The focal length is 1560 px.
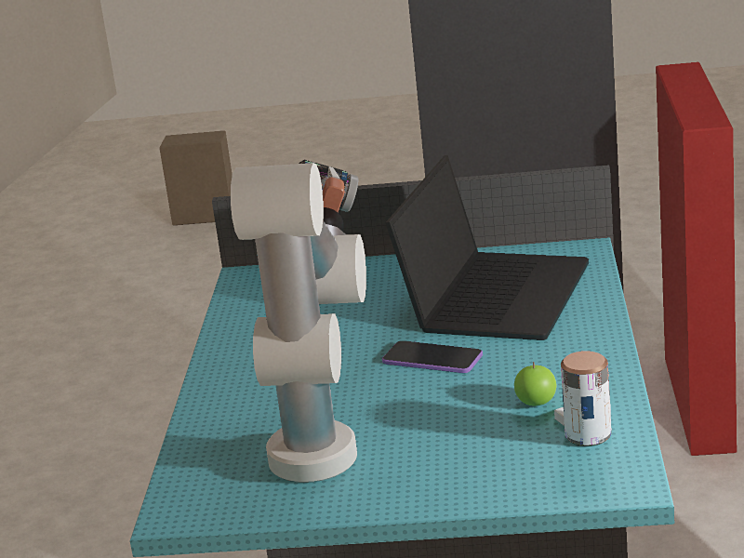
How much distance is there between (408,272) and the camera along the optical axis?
8.433 ft

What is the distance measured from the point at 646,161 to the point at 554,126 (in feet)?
6.06

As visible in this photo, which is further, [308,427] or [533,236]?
[533,236]

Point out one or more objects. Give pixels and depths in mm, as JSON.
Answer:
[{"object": "laptop", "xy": [471, 276], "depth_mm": 2757}, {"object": "can", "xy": [586, 398], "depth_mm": 2175}]

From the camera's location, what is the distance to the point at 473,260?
9.260 ft

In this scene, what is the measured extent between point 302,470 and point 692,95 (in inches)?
78.55

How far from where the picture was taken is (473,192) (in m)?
2.93

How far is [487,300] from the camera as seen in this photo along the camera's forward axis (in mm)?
2659

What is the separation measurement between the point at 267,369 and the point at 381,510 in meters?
0.25

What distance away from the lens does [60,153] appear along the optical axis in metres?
6.74

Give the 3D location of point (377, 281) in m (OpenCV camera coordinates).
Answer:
(0.009, 0.004, 2.814)

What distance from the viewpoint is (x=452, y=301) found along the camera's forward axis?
2.67 metres

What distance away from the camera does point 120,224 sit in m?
5.88

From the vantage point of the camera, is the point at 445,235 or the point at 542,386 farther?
the point at 445,235

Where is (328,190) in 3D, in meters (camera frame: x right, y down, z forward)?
(-0.064, -0.132, 2.322)

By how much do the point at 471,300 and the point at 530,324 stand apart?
0.469 ft

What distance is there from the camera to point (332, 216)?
7.593 ft

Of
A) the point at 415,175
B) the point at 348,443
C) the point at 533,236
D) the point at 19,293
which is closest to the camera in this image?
the point at 348,443
